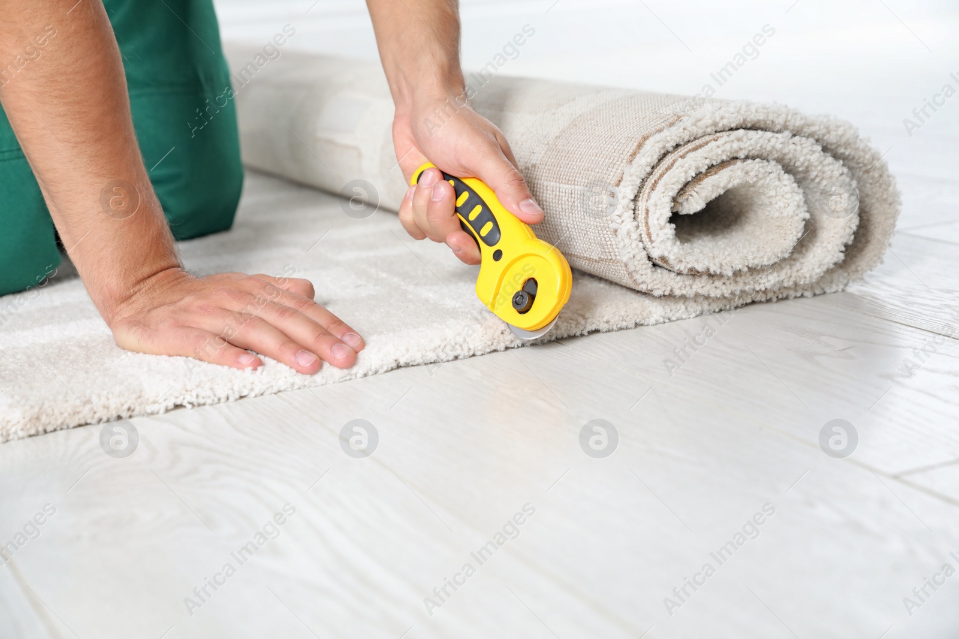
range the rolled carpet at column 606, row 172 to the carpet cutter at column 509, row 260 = 12cm
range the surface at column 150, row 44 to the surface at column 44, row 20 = 36cm
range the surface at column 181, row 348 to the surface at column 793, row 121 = 53cm
